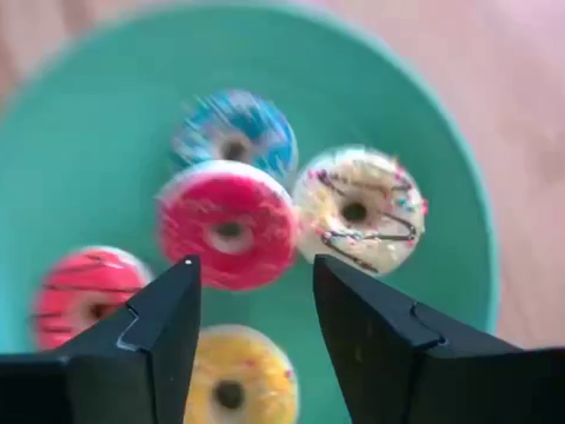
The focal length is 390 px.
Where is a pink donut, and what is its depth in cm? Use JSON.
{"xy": [226, 210], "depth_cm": 12.2}
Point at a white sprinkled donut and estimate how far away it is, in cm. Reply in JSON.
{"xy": [360, 201], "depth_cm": 13.5}
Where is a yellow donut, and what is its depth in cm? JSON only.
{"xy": [245, 388], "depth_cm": 13.0}
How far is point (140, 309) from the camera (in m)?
0.072
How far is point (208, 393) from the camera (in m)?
0.132
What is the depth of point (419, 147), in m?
0.140
